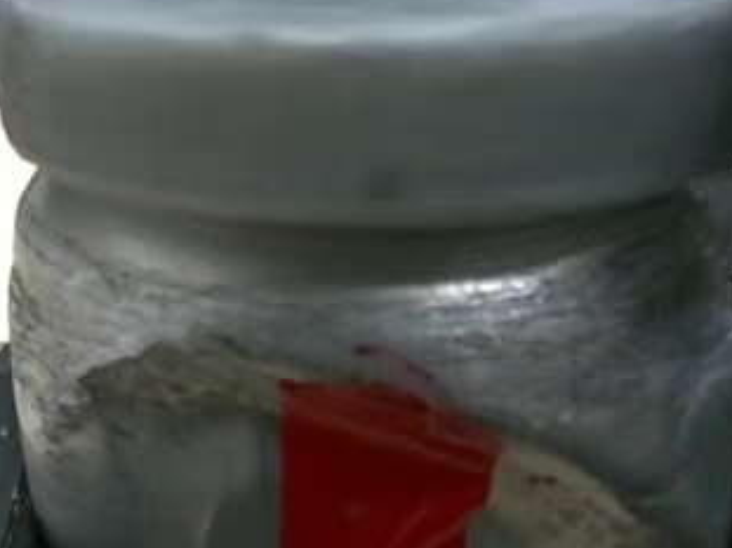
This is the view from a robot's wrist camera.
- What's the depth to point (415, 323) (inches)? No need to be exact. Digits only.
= 2
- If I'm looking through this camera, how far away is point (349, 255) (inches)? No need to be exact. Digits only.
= 2
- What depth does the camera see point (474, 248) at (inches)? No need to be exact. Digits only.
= 2
